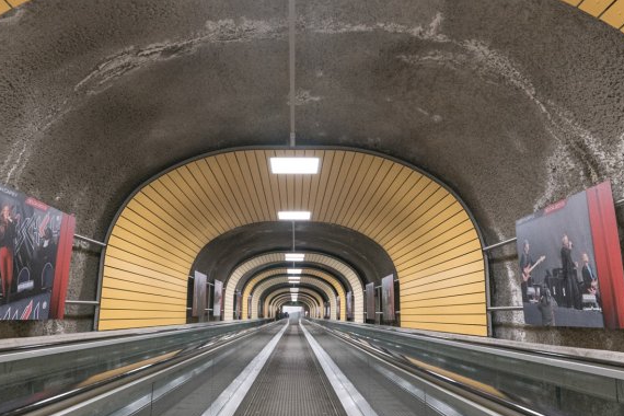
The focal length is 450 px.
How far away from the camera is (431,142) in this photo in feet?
25.7

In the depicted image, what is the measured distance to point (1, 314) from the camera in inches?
206

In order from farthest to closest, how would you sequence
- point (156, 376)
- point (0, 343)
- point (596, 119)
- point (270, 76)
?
1. point (270, 76)
2. point (596, 119)
3. point (0, 343)
4. point (156, 376)

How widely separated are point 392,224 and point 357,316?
1447 centimetres

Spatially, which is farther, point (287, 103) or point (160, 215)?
point (160, 215)

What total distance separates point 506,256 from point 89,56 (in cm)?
705

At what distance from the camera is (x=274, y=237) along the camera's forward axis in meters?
18.4

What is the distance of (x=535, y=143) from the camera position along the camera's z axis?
19.5ft

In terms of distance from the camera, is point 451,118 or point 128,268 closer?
point 451,118

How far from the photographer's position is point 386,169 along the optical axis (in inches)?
365

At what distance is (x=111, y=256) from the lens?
8365 millimetres

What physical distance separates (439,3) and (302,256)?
1941 centimetres

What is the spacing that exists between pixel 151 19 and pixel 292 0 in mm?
1591

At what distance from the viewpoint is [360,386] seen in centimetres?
516

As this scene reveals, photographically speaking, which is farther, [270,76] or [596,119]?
[270,76]

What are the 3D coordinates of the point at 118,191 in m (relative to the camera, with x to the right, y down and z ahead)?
(-3.66, -0.33, 8.27)

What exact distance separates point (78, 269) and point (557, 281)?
7338mm

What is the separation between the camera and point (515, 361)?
136 inches

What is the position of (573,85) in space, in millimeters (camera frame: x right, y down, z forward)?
(2818, -1326, 4907)

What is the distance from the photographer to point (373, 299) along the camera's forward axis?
61.8 feet

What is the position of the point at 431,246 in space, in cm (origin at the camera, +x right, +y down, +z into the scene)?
(284, 91, 1076)

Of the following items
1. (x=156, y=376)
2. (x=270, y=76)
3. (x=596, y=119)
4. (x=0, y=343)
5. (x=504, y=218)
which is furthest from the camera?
(x=504, y=218)

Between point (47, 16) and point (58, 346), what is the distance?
10.4 feet
